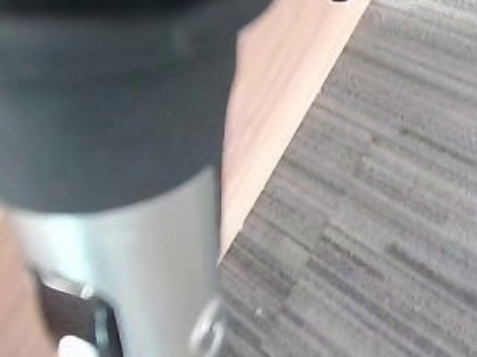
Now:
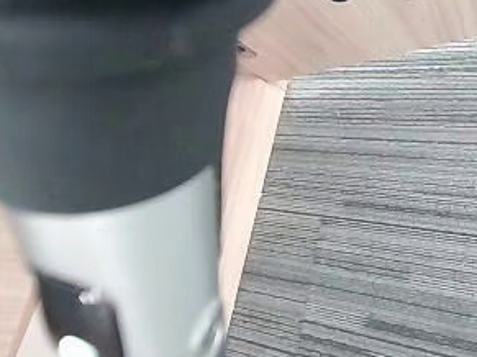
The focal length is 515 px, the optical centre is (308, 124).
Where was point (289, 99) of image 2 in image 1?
[375, 3]
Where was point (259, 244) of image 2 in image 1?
[304, 138]
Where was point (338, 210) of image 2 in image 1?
[392, 133]
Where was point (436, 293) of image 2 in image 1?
[467, 248]
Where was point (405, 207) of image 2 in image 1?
[463, 155]
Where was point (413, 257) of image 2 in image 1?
[455, 206]
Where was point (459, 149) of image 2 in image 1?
out of view
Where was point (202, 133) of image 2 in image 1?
on the gripper
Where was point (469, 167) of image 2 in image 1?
out of view
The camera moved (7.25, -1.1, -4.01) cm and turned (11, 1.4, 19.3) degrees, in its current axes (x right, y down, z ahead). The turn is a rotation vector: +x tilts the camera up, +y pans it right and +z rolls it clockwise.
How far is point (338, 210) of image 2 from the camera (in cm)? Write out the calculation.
Same point in image 1: (392, 133)
Lens distortion: small
With the camera's turn undone = (392, 133) rotated by (-11, -1.4, -19.3) degrees = (396, 204)
Shift in x = 396 − 338 = 58 px
Pixels from centre = 396 − 308 = 88 px
Depth = (focal length × move right − pixels from centre × move ahead) / shift = (515 × 7.25 − 88 × (-4.01)) / 58 = (3733.75 − (-352.88)) / 58 = 4086.63 / 58 = 70.5 cm
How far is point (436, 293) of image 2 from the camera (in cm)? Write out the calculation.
Same point in image 1: (467, 248)
Lens distortion: small
With the camera's turn undone = (467, 248) rotated by (-11, -1.4, -19.3) degrees = (513, 293)
Shift in x = 513 − 436 = 77 px
Pixels from centre = 513 − 308 = 205 px
Depth = (focal length × move right − pixels from centre × move ahead) / shift = (515 × 7.25 − 205 × (-4.01)) / 77 = (3733.75 − (-822.05)) / 77 = 4555.8 / 77 = 59.2 cm
